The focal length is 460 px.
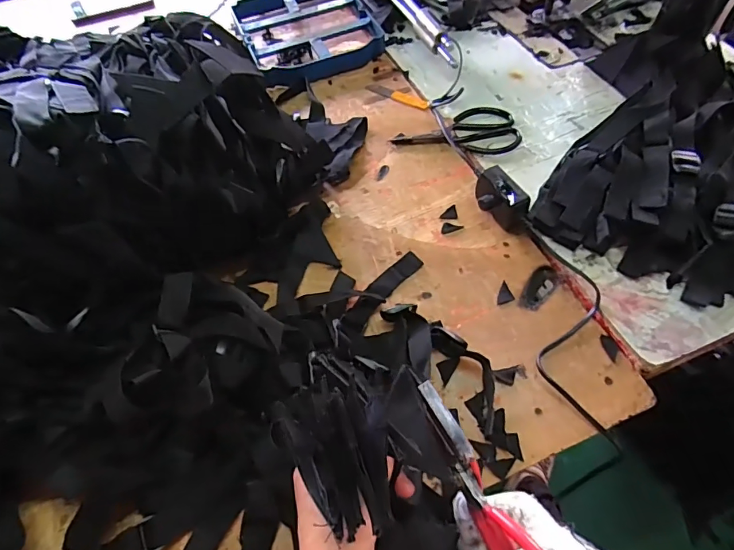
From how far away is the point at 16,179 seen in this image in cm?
38.8

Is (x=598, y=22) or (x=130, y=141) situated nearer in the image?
(x=130, y=141)

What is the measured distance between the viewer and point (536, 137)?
0.641 m

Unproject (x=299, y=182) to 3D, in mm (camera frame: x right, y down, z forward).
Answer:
(-84, -114, 561)

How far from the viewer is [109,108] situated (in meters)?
0.421

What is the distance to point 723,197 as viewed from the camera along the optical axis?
1.648 ft

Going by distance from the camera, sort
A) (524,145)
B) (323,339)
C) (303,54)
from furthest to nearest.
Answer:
(303,54)
(524,145)
(323,339)

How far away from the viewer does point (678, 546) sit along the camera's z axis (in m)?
0.954

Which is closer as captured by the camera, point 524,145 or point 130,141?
point 130,141

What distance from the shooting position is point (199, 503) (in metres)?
0.416

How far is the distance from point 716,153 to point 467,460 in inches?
18.69

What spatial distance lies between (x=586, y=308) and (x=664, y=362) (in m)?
0.088

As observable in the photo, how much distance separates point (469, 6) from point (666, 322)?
0.624 m

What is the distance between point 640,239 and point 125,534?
0.599 m

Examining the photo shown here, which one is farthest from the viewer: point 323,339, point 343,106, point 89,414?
point 343,106

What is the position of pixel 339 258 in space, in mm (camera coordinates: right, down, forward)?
(-33, -21, 560)

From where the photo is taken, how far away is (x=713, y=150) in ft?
1.743

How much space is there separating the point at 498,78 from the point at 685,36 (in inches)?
10.24

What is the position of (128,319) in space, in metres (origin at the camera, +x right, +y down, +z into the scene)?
(-0.235, 0.044, 0.448)

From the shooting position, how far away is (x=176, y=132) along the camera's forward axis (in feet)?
1.366

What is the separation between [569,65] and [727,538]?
39.40 inches

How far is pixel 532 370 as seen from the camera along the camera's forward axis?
18.63 inches

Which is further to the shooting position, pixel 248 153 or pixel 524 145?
pixel 524 145
